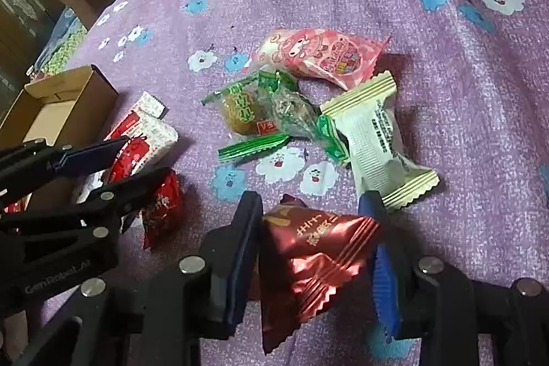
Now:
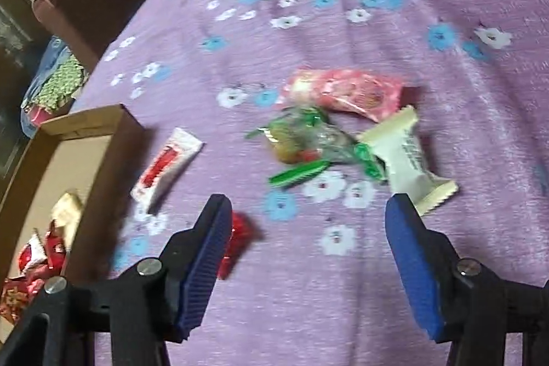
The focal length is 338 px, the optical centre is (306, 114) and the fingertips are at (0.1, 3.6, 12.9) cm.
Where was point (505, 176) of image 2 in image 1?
[499, 172]
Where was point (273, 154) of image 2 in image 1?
[228, 123]
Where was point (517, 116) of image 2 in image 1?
[522, 97]
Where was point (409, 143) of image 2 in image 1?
[381, 118]
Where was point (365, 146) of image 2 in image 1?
[328, 118]
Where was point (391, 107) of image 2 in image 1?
[367, 73]
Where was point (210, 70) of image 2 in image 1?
[187, 33]
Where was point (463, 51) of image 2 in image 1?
[458, 12]
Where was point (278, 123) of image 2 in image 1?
[234, 87]
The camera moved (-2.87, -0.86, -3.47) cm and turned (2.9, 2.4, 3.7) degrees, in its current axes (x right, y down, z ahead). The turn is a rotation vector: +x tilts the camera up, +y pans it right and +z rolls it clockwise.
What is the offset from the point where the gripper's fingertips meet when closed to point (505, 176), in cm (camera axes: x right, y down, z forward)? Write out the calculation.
Same point in image 1: (499, 172)
Lens distortion: too large to triangulate
Depth ≈ 14.2 cm
Right of the camera ≈ 9.7 cm
Down from the camera ≈ 3.0 cm
From the fingertips = (right, down, depth) − fingertips = (9.7, 3.0, 14.2) − (0.1, 3.6, 12.9) = (9.6, -0.6, 1.3) cm
Would closing now pinch that exact spot? no
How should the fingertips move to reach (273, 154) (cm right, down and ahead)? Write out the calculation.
Same point in image 1: (228, 123)
Lens distortion: small
Without the rotation = (228, 123) rotated by (-2.9, -2.4, -3.7) degrees = (214, 146)
Disparity in x = 214 − 273 = -59 px
Pixels from centre = 214 − 306 = -92 px
Depth = (focal length × move right − pixels from centre × move ahead) / disparity = (338 × (-2.87) − (-92) × (-3.47)) / (-59) = (-970.06 − 319.24) / (-59) = -1289.3 / (-59) = 21.9 cm
Right of the camera = (x − centre x) × depth / focal length = (273 − 306) × 21.9 / 338 = -2.1 cm
Down from the camera = (y − centre y) × depth / focal length = (154 − 114) × 21.9 / 338 = 2.6 cm
From the fingertips = (right, down, depth) − fingertips = (-2.1, 2.6, 21.9) − (0.1, 3.6, 12.9) = (-2.2, -1.0, 9.0) cm
Would closing now pinch that exact spot? no
